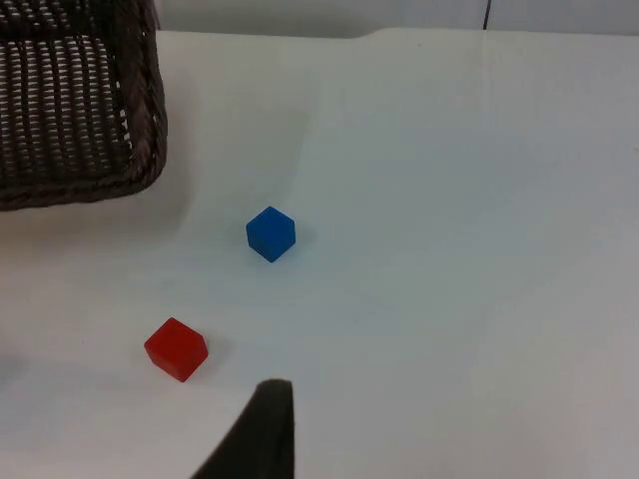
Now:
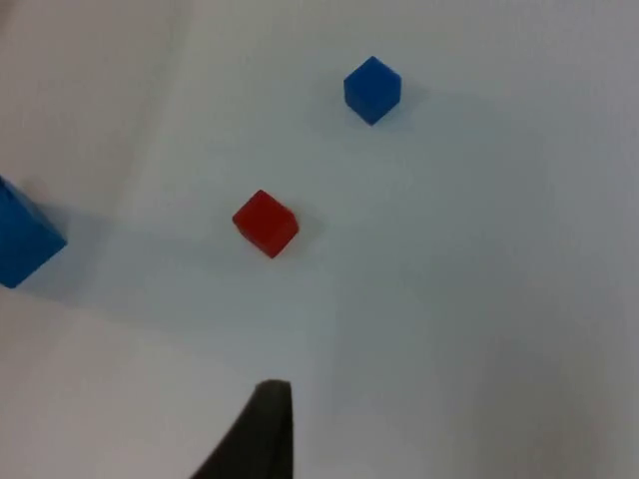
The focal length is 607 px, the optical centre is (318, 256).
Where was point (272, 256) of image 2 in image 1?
[183, 380]
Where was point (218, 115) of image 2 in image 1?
[133, 261]
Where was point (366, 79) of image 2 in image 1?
[265, 224]
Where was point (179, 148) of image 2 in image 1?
[95, 290]
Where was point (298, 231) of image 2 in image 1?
[207, 354]
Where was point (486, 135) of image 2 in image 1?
[370, 265]
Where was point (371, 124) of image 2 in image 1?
[272, 261]
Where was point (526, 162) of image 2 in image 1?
[404, 285]
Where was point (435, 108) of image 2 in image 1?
[326, 246]
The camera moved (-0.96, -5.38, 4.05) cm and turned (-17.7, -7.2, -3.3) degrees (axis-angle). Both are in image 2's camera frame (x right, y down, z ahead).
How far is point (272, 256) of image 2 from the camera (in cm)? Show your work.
Same point in image 1: (183, 380)
Lens distortion: small
Without the rotation = (183, 380) rotated by (17.7, 7.2, 3.3) degrees = (262, 184)
Shift in y = 184 - 256 = -72 px
Pixels from centre = 184 - 256 = -72 px
Depth = (focal length * move down - pixels from centre * move ahead) / shift = (607 * (-5.38) - (-72) * 4.05) / (-72) = (-3265.66 - (-291.6)) / (-72) = -2974.06 / (-72) = 41.3 cm
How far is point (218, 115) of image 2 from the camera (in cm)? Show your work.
Same point in image 1: (133, 261)
Lens distortion: small
Without the rotation = (133, 261) rotated by (17.7, 7.2, 3.3) degrees = (213, 62)
Shift in y = 62 - 115 = -53 px
Pixels from centre = 62 - 256 = -194 px
Depth = (focal length * move down - pixels from centre * move ahead) / shift = (607 * (-5.38) - (-194) * 4.05) / (-53) = (-3265.66 - (-785.7)) / (-53) = -2479.96 / (-53) = 46.8 cm
